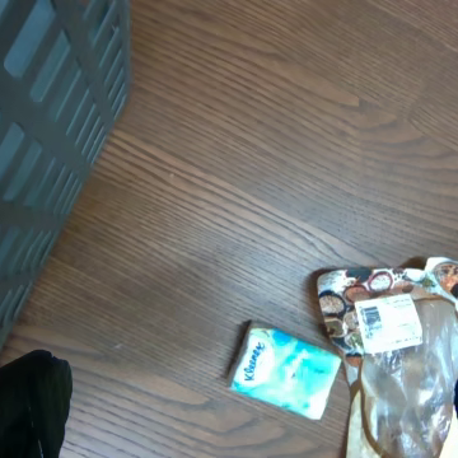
Compute the lateral displacement of the glossy teal tissue pack at x=284, y=369 from the center of the fingertips.
=> 2.0 centimetres right
After going 30 centimetres forward, am I still short of the glossy teal tissue pack at x=284, y=369? True or false?
=> False
